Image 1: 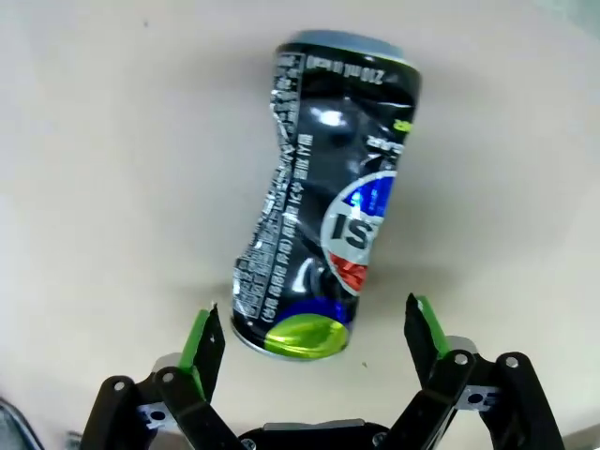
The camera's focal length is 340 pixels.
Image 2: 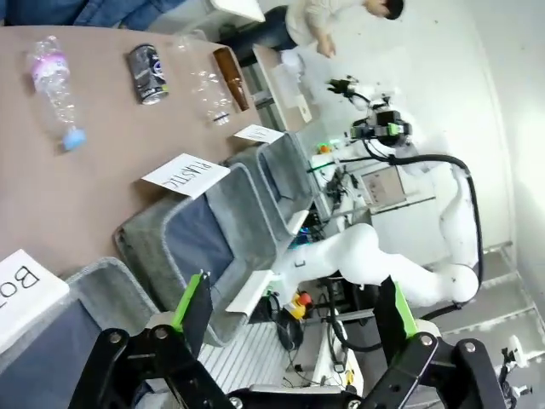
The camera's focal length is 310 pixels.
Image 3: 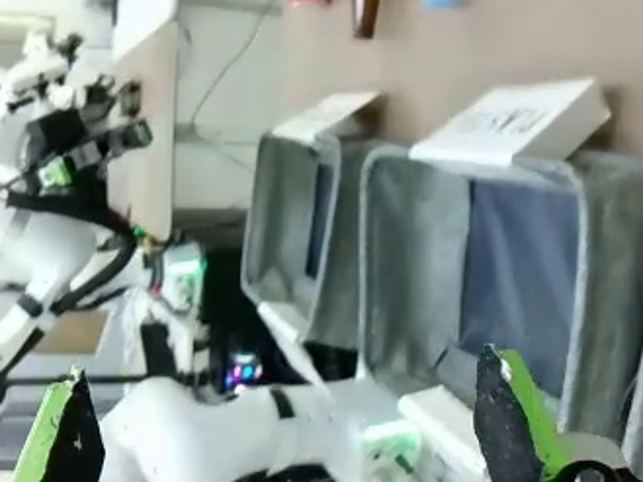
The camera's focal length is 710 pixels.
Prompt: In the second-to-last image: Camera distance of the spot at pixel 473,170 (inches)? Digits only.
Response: 113.7

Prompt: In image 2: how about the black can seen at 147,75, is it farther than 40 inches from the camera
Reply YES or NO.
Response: NO

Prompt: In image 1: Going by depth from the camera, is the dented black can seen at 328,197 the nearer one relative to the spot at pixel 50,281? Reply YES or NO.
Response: YES

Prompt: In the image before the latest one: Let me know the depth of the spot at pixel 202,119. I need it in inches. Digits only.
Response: 27.1

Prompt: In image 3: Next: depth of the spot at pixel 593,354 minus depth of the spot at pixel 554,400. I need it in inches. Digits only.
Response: -5.3

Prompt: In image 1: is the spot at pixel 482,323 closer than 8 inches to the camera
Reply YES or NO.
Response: YES

